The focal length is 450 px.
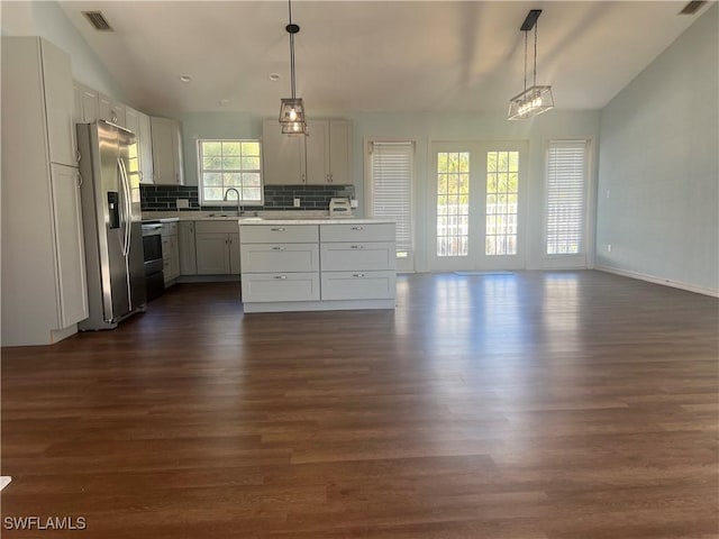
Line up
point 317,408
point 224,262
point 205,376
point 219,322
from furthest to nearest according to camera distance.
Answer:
point 224,262
point 219,322
point 205,376
point 317,408

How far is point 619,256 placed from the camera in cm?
670

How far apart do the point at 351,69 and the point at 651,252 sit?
4655mm

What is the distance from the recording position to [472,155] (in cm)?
706

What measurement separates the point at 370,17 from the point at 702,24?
376 cm

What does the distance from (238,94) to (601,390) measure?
5.75 meters

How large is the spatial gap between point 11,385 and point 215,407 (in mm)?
1352

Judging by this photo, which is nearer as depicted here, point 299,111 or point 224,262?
point 299,111

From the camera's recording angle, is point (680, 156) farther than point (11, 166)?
Yes

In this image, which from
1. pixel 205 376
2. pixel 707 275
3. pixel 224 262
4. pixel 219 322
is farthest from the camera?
pixel 224 262

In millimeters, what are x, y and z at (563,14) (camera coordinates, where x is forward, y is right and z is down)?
(4855, 2207, -2766)

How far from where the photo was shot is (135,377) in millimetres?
2781

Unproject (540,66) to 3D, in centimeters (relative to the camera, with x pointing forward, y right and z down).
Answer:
(586, 237, -265)

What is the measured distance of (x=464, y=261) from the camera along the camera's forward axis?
723 cm

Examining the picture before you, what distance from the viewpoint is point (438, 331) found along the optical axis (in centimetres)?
370

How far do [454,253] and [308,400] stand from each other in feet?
17.2

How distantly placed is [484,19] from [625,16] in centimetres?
159

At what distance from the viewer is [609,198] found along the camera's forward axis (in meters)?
6.89

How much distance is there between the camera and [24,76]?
3.27 metres

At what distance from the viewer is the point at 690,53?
5.27 m

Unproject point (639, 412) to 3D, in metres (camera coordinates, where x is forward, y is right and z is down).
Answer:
(2.21, 1.38, 0.70)

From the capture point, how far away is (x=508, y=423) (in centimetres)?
210

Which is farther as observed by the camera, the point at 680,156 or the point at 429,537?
the point at 680,156
